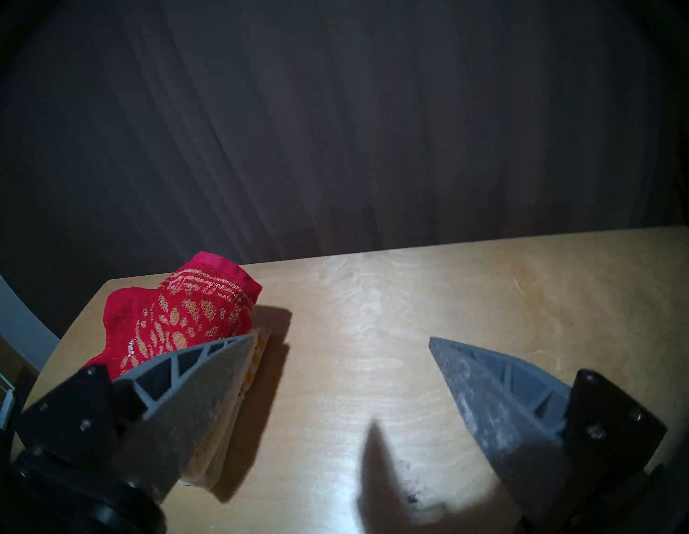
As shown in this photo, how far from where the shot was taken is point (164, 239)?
1216 mm

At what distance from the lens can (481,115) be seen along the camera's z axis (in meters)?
0.658

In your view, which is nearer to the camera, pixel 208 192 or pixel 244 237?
pixel 208 192

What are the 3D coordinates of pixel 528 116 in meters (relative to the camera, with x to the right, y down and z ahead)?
(0.513, -0.405, 0.620)

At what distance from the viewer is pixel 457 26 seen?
0.525m

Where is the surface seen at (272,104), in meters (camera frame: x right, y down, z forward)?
(-0.208, -0.487, 0.752)

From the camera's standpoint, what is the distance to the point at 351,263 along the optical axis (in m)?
0.379

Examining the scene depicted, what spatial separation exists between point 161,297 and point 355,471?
232 millimetres

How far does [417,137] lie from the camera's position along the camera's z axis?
0.744 meters

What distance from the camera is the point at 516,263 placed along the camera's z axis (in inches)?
11.78

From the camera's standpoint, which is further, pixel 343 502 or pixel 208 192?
pixel 208 192

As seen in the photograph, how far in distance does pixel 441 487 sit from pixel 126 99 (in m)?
1.292

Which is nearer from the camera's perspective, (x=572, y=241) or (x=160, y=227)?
(x=572, y=241)

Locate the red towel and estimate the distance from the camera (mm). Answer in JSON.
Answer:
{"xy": [179, 320], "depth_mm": 224}

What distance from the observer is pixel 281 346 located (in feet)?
0.988

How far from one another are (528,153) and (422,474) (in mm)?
855

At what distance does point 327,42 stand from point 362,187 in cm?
43.4

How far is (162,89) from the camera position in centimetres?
73.8
